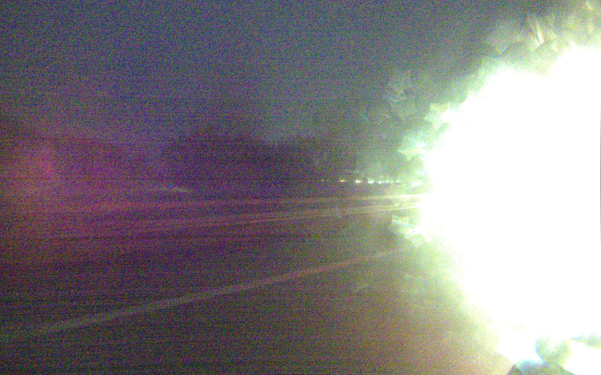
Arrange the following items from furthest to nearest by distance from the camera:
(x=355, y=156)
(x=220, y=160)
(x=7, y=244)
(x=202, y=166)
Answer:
(x=355, y=156) > (x=220, y=160) > (x=202, y=166) > (x=7, y=244)

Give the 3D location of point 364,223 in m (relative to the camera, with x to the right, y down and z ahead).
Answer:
(2.78, 1.55, 12.64)

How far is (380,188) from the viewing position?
14.9 m

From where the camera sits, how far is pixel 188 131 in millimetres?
11544

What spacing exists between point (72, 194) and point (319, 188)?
13500 mm

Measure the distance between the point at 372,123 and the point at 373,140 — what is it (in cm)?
310

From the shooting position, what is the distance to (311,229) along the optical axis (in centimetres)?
1058

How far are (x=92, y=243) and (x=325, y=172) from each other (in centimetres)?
1360

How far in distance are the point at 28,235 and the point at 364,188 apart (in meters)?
18.3

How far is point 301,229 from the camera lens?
10.4 m

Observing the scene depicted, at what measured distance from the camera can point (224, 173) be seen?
463 inches

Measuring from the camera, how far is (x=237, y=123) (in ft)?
45.7

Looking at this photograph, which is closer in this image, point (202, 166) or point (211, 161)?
point (202, 166)

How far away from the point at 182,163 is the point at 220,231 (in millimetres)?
4980

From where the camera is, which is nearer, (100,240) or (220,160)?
(100,240)

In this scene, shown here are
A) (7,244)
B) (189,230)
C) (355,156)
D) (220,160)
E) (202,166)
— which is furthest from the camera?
(355,156)

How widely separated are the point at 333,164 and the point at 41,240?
15603 mm

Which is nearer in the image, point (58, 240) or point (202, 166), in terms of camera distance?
point (58, 240)

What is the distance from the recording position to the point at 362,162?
21714 mm

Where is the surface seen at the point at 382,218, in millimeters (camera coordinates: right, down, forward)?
(3781, 1462, 13723)

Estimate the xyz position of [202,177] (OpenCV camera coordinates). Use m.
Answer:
(-4.23, -0.29, 14.04)

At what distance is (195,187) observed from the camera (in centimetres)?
1254

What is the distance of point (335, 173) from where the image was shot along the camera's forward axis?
66.4ft
